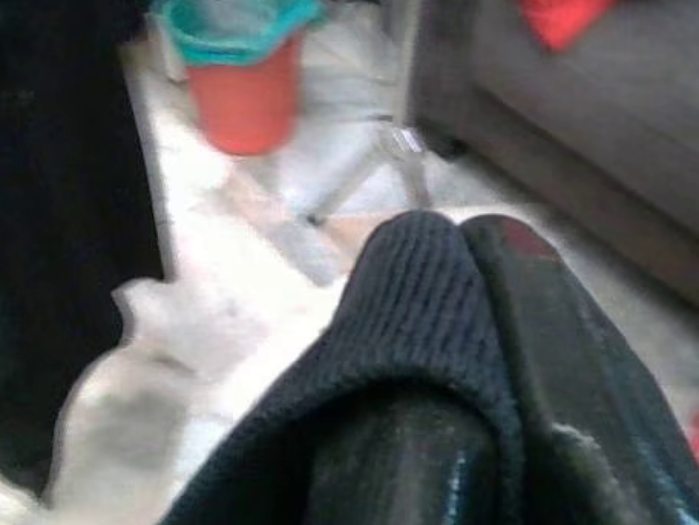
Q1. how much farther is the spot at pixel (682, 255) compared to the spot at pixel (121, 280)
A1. The spot at pixel (682, 255) is 21.4 centimeters farther back.

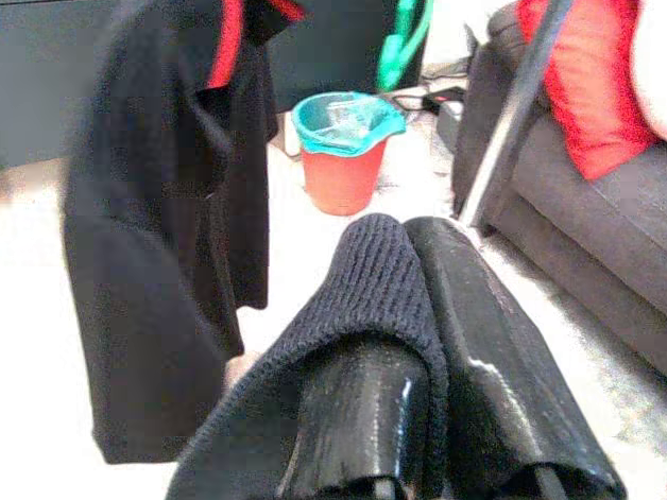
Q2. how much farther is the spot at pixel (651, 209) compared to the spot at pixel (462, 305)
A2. The spot at pixel (651, 209) is 63.9 centimeters farther back.

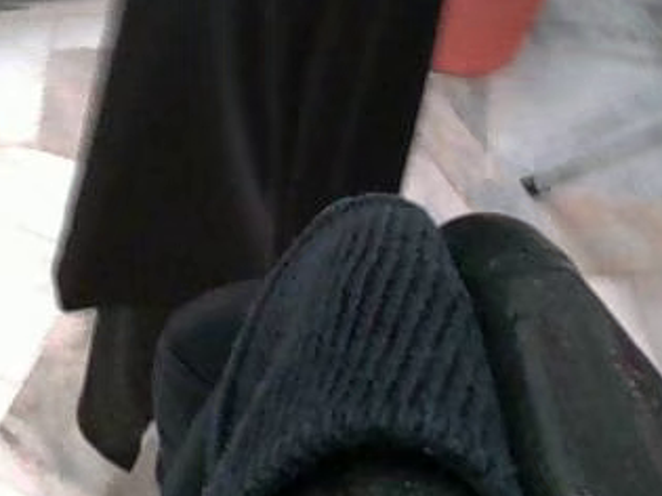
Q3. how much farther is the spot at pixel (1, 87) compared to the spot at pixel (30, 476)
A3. The spot at pixel (1, 87) is 32.7 centimeters farther back.

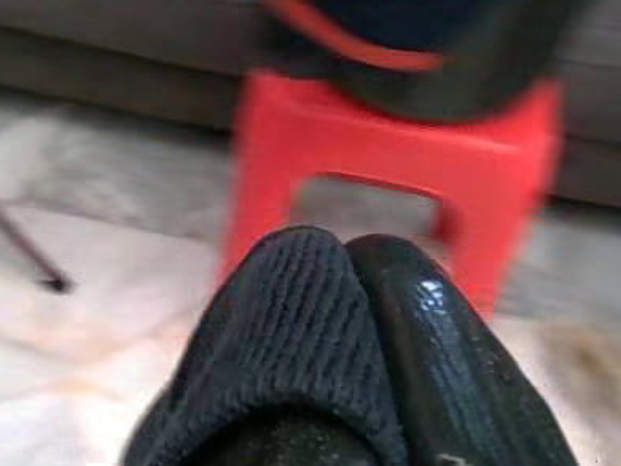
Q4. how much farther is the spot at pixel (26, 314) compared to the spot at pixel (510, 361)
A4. The spot at pixel (26, 314) is 80.9 centimeters farther back.

